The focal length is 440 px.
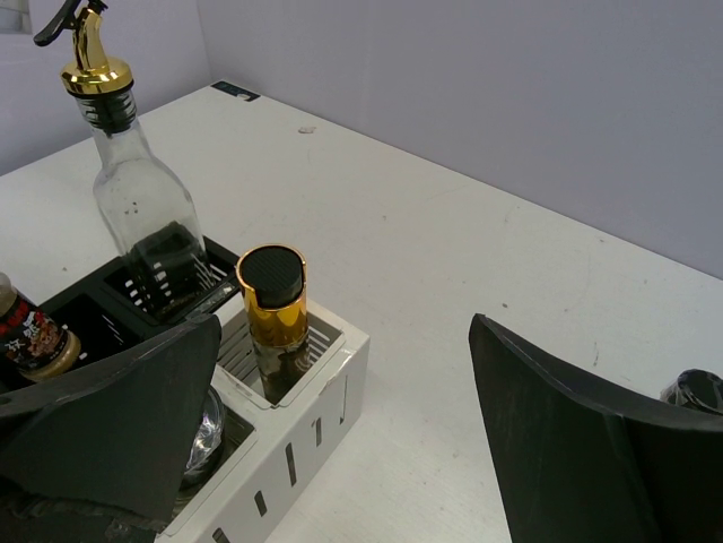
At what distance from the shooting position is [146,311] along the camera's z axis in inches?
13.54

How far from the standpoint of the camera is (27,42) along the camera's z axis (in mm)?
633

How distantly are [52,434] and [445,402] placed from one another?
401 millimetres

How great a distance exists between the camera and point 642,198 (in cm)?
57.8

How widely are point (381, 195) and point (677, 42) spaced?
38.7 cm

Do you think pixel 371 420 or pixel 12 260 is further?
pixel 12 260

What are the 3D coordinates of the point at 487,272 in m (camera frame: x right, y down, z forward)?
(0.160, -0.008, 0.563)

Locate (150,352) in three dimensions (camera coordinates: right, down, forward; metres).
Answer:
(-0.051, 0.018, 0.106)

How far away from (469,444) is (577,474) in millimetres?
356

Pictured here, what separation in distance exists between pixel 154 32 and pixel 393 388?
0.758m

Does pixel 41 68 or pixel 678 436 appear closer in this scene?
pixel 678 436

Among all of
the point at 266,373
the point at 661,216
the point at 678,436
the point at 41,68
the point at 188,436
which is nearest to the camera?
the point at 678,436

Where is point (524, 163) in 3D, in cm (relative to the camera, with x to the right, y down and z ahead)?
(23.7, -16.7, 64.2)

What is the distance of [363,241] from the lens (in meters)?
0.591

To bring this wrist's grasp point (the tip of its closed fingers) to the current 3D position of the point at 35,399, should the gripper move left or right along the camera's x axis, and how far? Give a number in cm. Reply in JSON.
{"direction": "left", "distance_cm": 5.2}

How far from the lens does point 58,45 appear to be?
2.181ft

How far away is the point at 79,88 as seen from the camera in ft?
0.767

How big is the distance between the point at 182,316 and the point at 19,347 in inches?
3.95

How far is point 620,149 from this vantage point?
0.559m

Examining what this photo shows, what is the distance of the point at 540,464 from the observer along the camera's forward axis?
94mm

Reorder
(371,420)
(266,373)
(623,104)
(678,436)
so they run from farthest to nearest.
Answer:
(623,104) → (371,420) → (266,373) → (678,436)

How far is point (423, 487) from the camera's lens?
1.247 feet

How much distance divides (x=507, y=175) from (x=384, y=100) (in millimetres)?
233

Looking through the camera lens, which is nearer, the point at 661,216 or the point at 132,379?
the point at 132,379

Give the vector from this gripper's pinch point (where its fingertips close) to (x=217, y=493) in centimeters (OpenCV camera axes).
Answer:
(-7.6, 10.5, 9.9)

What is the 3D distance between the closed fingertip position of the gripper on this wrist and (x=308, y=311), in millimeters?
194

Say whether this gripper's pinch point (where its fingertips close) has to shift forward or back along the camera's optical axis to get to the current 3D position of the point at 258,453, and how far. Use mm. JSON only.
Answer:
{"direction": "forward", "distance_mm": 116}
